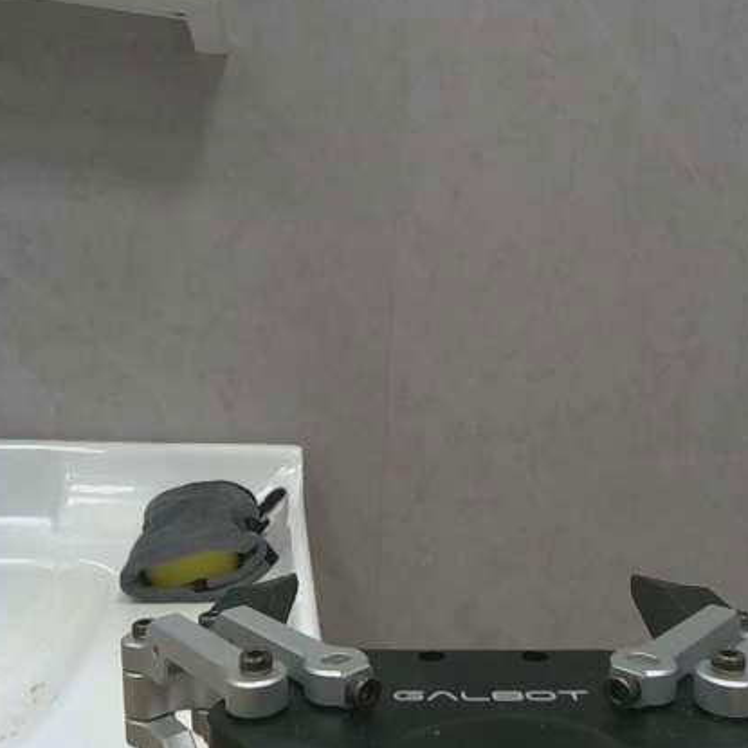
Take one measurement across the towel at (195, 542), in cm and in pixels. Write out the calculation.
Actual size: about 10.2 cm
Edge pixels: (138, 536), (278, 552)
Size in pixels = sqrt((278 - 138)^2 + (552 - 536)^2) = 141 px
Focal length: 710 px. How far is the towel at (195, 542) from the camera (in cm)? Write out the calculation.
Distance from the camera = focal length * actual size / size in pixels = 710 * 10.2 / 141 = 51.4 cm
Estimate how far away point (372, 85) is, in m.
0.68
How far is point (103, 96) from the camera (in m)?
0.63
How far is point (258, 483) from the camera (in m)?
0.67
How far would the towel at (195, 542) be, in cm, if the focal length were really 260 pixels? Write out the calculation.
Distance from the camera = focal length * actual size / size in pixels = 260 * 10.2 / 141 = 18.8 cm
